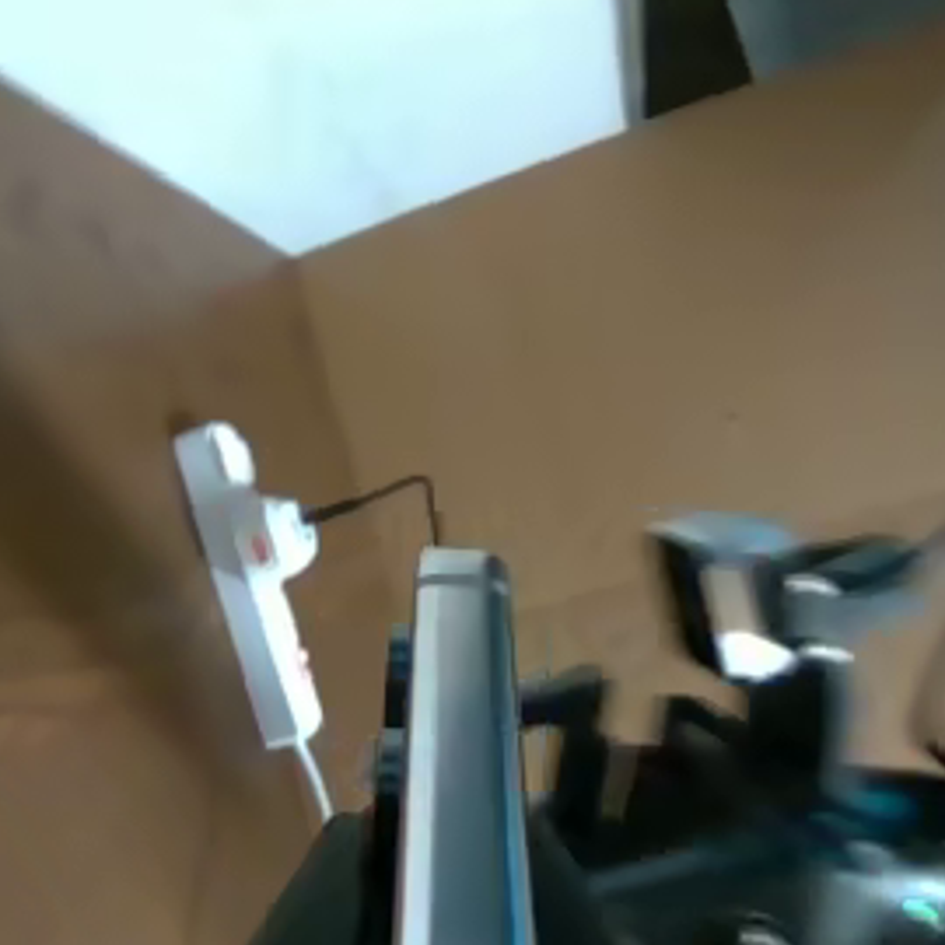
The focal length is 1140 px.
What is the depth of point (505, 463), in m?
1.10
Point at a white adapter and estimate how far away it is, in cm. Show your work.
Location: (260, 540)
Opposite edges: (221, 423), (318, 727)
Apparent size = √((318 - 221)² + (727 - 423)²) = 319 px
True size ≈ 20.3 cm
Depth = focal length · true size / apparent size = 1140 · 20.3 / 319 = 72.5 cm
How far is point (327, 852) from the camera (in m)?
0.08
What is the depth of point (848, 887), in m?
0.25
